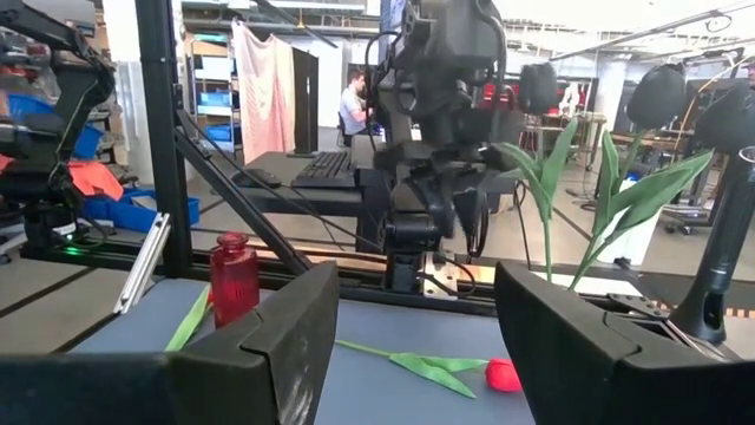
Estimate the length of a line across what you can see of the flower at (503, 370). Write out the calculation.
Physical span ≈ 3.3 cm
Edges: (503, 359), (503, 391)
Span in the image = 391 - 359 = 32 px
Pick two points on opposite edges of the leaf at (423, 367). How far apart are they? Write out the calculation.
Physical span ≈ 9.8 cm
Edges: (394, 353), (472, 392)
Span in the image = √((472 - 394)² + (392 - 353)²) = 87 px
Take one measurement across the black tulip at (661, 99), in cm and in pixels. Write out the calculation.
Physical span ≈ 3.5 cm
Edges: (642, 80), (676, 114)
Span in the image = √((676 - 642)² + (114 - 80)²) = 48 px
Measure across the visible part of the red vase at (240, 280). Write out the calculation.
Physical span ≈ 5.0 cm
Edges: (211, 280), (257, 280)
Span in the image = 257 - 211 = 46 px
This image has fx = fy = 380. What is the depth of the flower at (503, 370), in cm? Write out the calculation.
Depth = focal length × physical span / span in the image = 380 × 3.3 / 32 = 39.2 cm
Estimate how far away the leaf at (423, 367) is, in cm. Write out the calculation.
Depth = focal length × physical span / span in the image = 380 × 9.8 / 87 = 42.8 cm
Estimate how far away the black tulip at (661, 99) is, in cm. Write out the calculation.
Depth = focal length × physical span / span in the image = 380 × 3.5 / 48 = 27.7 cm
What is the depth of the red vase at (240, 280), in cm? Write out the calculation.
Depth = focal length × physical span / span in the image = 380 × 5.0 / 46 = 41.3 cm
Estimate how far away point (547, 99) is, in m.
0.369
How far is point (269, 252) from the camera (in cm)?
65.5
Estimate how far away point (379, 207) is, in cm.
91.5
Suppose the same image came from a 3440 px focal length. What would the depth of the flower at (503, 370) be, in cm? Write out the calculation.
Depth = focal length × physical span / span in the image = 3440 × 3.3 / 32 = 354.8 cm
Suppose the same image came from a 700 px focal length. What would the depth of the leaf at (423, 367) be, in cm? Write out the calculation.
Depth = focal length × physical span / span in the image = 700 × 9.8 / 87 = 78.9 cm
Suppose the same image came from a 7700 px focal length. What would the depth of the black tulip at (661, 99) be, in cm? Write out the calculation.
Depth = focal length × physical span / span in the image = 7700 × 3.5 / 48 = 561.5 cm
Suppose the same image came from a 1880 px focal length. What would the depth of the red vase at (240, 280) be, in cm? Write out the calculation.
Depth = focal length × physical span / span in the image = 1880 × 5.0 / 46 = 204.3 cm
